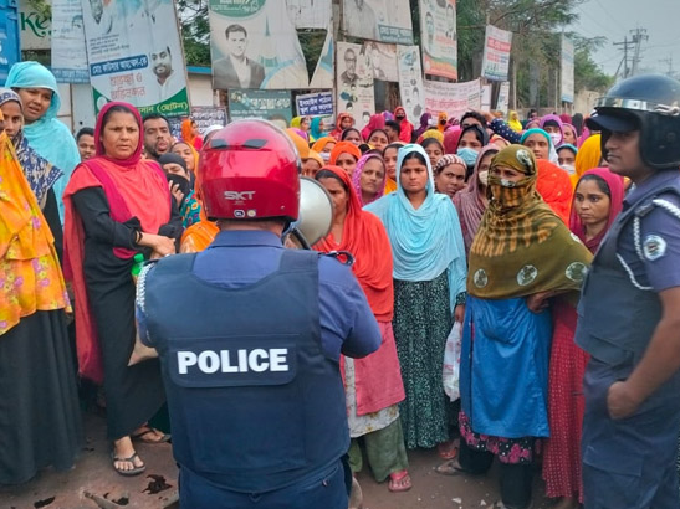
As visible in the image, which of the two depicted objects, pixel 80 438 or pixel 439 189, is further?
pixel 439 189

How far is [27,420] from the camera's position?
3.16m

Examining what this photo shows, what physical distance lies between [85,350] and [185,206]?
3.19 ft

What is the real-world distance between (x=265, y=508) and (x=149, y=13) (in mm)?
6044

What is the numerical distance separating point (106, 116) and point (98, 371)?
4.29 ft

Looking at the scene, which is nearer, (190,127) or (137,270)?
(137,270)

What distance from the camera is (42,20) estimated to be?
444 inches

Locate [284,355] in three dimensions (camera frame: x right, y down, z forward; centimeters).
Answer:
(-12, 22, 148)

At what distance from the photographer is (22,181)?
317cm

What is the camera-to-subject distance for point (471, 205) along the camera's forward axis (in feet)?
12.7

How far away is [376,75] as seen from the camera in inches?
475

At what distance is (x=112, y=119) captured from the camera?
332 centimetres

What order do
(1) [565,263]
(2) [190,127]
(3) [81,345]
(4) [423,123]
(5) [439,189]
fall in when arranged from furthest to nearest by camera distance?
(4) [423,123], (2) [190,127], (5) [439,189], (3) [81,345], (1) [565,263]

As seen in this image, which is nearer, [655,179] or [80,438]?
[655,179]

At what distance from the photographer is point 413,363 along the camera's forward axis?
11.8ft

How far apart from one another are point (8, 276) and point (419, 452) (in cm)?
235

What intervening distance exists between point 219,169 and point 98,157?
82.6 inches

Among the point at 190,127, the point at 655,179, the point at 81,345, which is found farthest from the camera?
the point at 190,127

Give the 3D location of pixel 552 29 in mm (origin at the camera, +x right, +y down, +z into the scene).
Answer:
(8301, -8806, 25754)

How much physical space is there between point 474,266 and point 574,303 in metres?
0.50

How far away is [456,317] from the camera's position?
11.7ft

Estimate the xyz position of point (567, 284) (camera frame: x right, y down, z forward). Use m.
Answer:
(1.00, 0.13, 2.88)

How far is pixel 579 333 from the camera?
83.1 inches
